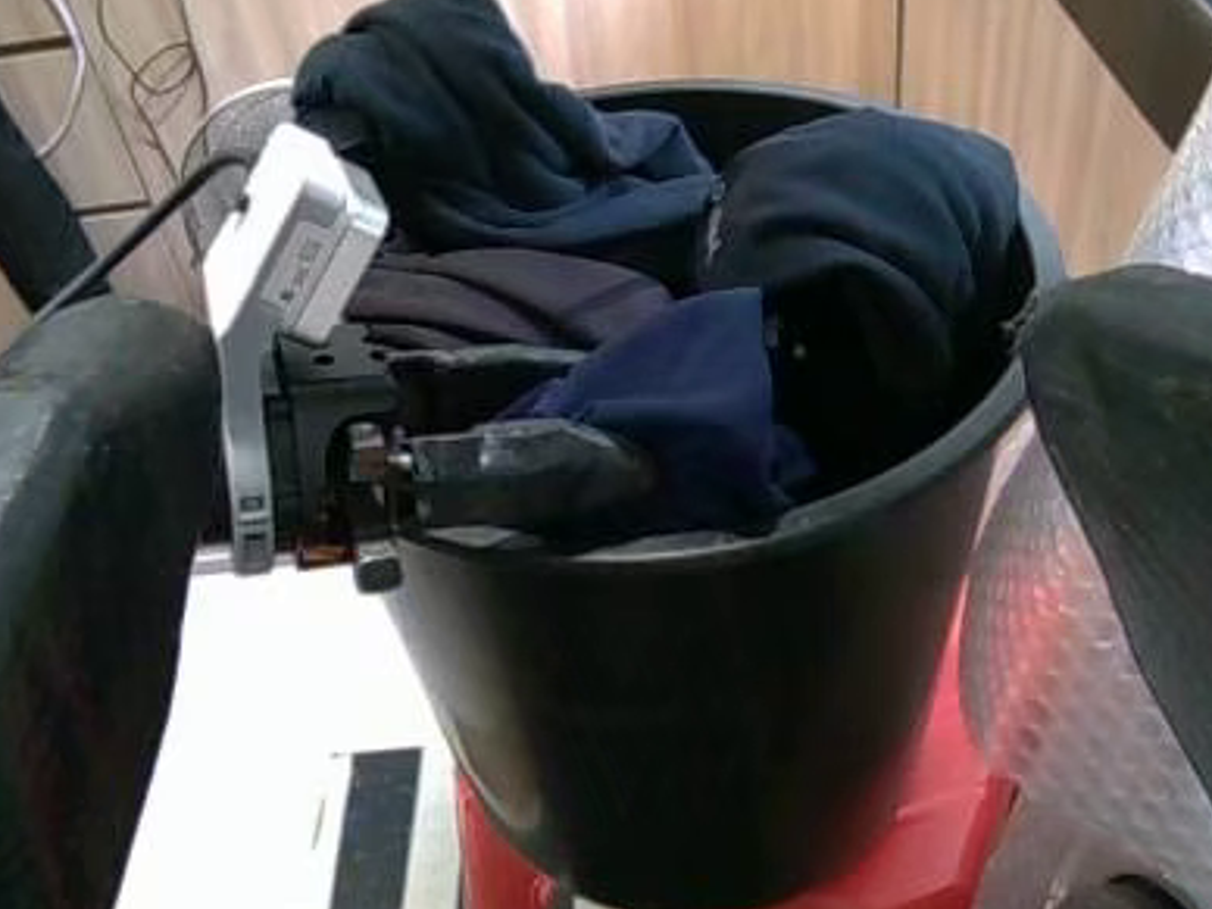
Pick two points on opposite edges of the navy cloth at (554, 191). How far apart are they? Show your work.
Actual size ≈ 16.0 cm
Edges: (334, 36), (679, 279)
Size in pixels = √((679 − 334)² + (279 − 36)²) = 422 px
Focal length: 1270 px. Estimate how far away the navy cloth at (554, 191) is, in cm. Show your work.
Depth = focal length × actual size / size in pixels = 1270 × 16.0 / 422 = 48.2 cm
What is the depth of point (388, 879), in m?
1.091
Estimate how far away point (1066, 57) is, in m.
0.870
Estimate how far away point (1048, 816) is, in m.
0.413
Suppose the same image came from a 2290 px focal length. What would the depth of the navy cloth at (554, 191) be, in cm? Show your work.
Depth = focal length × actual size / size in pixels = 2290 × 16.0 / 422 = 86.8 cm
